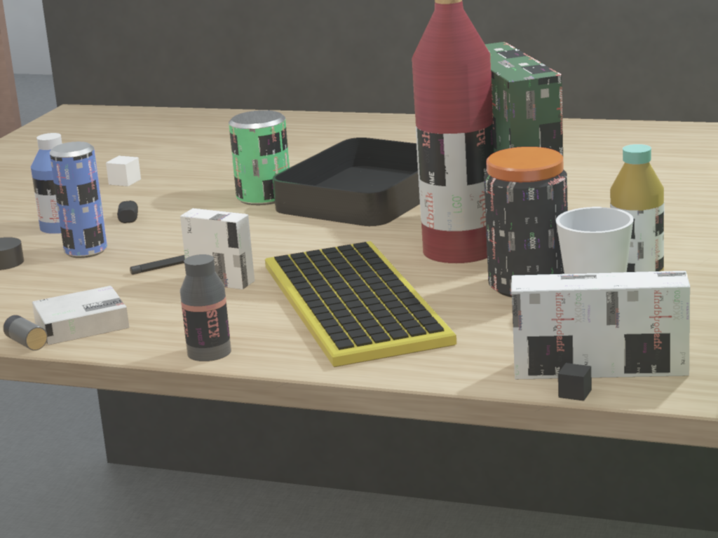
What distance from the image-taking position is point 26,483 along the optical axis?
2.802m

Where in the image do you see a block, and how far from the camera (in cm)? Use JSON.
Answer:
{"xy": [574, 382], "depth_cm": 144.4}

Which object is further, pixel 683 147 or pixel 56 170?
pixel 683 147

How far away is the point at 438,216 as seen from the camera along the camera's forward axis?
5.855ft

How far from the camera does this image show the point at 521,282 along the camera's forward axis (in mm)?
1484

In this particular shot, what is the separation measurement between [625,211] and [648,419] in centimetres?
31.8

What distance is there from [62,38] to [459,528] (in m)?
1.033

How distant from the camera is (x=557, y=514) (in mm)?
2575

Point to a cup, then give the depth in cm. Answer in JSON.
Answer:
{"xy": [594, 240], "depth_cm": 159.4}

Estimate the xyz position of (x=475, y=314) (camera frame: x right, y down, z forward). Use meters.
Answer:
(0.124, 0.048, 1.656)

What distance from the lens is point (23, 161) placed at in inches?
90.82

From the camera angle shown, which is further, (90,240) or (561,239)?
(90,240)

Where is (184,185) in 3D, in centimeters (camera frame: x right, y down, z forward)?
(-23.9, -11.5, 214.5)

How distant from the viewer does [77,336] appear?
5.459ft

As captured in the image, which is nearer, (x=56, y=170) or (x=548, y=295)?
(x=548, y=295)

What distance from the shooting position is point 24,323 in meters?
1.649

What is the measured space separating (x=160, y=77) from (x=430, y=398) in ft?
3.910

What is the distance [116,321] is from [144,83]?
3.083 feet

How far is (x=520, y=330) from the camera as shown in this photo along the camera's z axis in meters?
1.480
